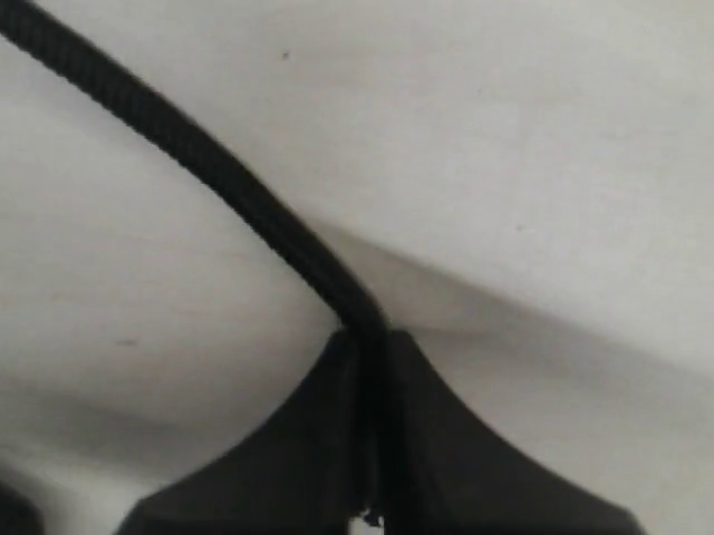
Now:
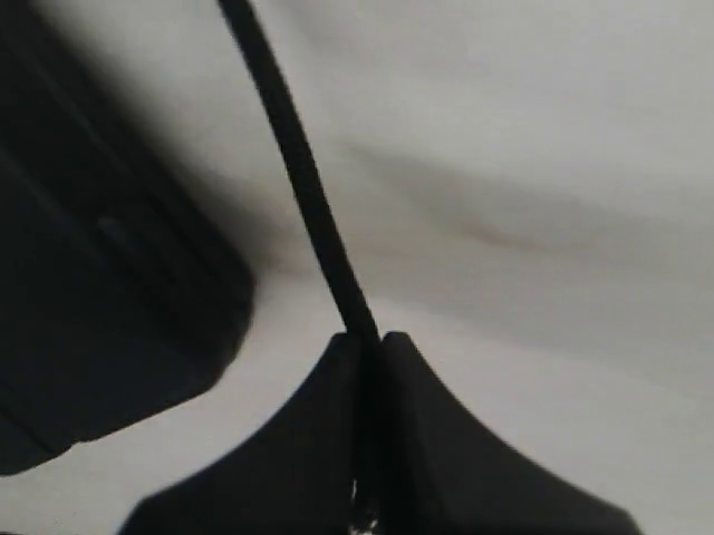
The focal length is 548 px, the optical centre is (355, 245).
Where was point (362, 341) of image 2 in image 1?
on the gripper
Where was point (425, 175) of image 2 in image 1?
out of view
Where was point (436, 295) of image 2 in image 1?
out of view
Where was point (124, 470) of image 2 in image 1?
out of view
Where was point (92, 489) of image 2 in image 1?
out of view
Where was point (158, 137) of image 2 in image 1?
out of view
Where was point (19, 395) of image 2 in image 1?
out of view
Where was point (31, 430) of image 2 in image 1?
out of view
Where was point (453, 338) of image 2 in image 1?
out of view
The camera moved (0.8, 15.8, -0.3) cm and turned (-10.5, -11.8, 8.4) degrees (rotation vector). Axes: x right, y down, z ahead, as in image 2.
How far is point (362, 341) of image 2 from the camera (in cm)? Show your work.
In image 1: it moves with the camera, so can't triangulate
Estimated depth ≈ 11.2 cm
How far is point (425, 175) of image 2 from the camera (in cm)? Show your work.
In image 1: out of view, so can't triangulate
Estimated depth ≈ 19.7 cm
